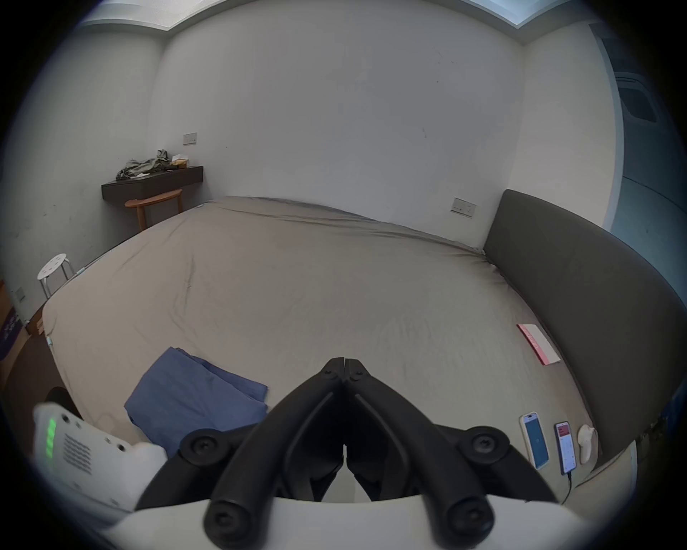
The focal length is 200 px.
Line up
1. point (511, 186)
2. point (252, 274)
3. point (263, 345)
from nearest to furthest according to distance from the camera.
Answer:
point (263, 345) → point (252, 274) → point (511, 186)

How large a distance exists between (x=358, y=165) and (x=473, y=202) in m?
0.816

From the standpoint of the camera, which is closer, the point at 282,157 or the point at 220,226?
the point at 220,226

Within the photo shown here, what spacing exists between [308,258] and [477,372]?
64.6 centimetres

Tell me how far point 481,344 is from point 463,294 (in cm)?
26.1

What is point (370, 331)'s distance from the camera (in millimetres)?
483

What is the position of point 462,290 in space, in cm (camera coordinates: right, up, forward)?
(48.3, -6.1, 73.5)

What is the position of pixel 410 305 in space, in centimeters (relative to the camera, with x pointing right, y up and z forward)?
(20.5, -9.2, 59.5)

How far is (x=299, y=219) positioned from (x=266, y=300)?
26.34 inches

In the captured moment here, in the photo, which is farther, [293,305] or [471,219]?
[471,219]

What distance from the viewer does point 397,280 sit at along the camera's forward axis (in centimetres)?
71.1

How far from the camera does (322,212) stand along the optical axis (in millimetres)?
1230

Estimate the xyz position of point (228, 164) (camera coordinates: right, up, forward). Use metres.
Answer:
(-0.875, 0.850, 1.251)

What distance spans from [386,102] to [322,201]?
2.586 feet

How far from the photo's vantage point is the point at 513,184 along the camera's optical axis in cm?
100.7

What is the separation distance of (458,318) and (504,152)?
4.133 feet

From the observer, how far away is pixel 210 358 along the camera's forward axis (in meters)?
0.328

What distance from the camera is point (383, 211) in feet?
4.264

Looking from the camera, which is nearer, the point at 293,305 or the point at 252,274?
the point at 293,305

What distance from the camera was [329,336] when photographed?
1.472 ft

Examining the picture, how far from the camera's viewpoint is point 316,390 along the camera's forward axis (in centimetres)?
7.8

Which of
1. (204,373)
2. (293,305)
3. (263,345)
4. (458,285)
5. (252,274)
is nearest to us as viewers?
(204,373)

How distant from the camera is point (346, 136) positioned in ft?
3.562
